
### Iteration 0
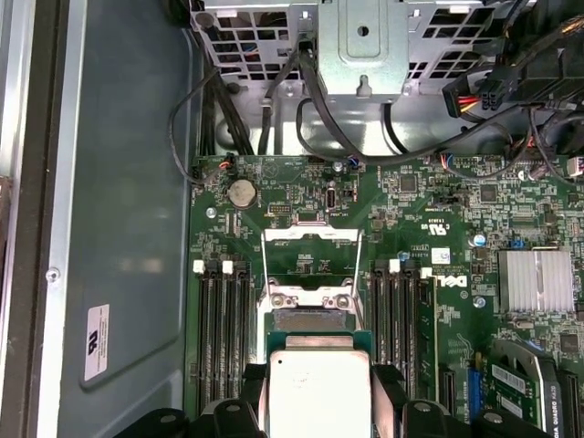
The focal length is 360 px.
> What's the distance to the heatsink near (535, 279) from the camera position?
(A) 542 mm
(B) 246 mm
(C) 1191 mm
(B)
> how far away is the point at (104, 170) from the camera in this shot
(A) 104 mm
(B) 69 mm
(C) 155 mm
(C)
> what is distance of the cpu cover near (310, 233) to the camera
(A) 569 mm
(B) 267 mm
(B)

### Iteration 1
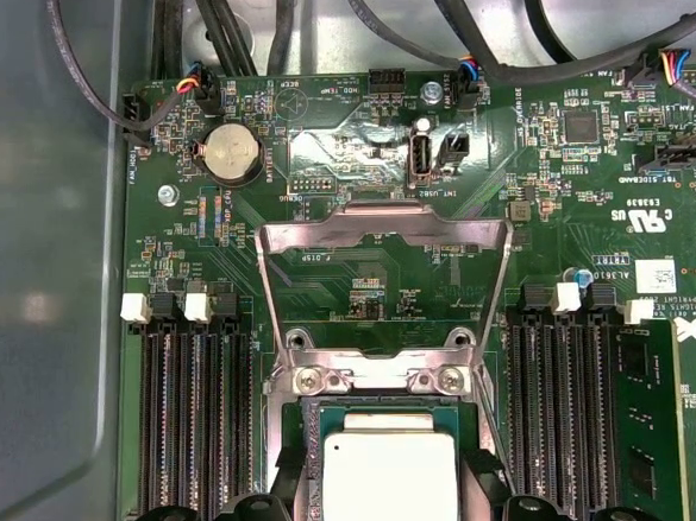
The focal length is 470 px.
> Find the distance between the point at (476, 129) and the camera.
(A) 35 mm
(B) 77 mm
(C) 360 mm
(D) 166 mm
(D)
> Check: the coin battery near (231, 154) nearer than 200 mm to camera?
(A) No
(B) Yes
(B)
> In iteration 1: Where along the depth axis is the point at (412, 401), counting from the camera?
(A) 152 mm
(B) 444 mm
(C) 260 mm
(A)
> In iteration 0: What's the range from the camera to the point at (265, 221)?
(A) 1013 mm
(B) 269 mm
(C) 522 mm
(B)
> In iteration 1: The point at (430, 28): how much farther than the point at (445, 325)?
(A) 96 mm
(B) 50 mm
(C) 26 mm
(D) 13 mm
(C)
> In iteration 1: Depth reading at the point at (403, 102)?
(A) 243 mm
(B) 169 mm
(B)
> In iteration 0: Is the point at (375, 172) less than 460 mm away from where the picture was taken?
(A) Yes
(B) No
(A)
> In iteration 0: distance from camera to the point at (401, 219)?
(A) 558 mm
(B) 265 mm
(B)
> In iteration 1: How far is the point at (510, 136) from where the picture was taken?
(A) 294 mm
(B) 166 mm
(B)
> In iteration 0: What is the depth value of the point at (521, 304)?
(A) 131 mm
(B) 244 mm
(B)
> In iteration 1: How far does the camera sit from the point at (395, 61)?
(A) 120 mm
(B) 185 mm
(B)
